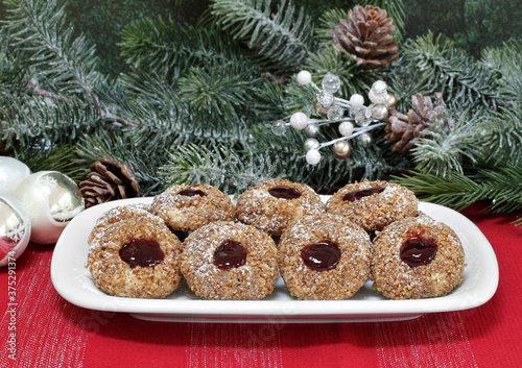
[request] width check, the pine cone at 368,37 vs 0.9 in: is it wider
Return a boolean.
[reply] true
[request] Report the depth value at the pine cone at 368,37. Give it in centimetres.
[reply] 66.1 cm
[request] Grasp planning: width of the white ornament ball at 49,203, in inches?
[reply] 2.1 in
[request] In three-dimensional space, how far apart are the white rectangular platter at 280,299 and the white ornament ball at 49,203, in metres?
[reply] 0.190 m
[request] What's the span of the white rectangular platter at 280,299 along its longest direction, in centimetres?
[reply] 27.6 cm
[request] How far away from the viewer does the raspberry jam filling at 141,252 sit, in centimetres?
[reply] 55.1 cm
